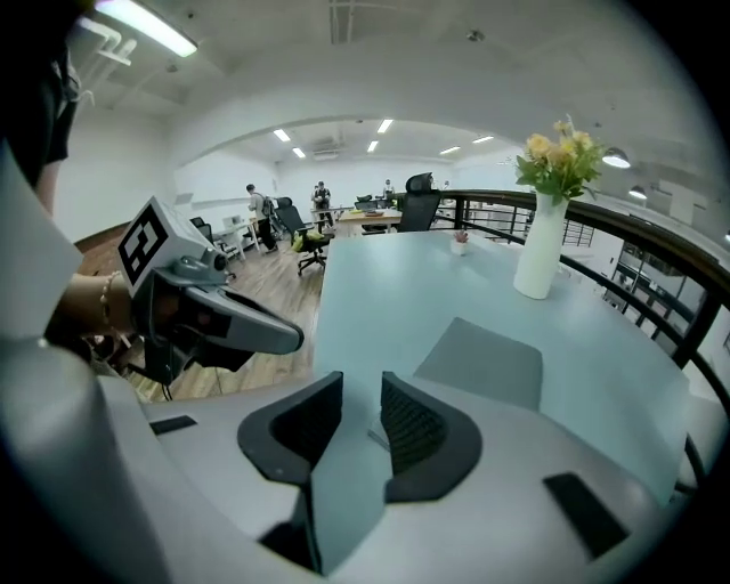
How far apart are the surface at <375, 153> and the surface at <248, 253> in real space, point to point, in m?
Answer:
about 5.0 m
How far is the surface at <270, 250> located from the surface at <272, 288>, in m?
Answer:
about 2.2 m
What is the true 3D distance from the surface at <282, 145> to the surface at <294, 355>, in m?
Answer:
about 5.9 m
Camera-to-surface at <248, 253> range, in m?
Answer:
about 3.9 m
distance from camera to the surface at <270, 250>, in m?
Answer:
about 3.9 m
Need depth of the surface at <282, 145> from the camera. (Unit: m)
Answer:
about 4.0 m
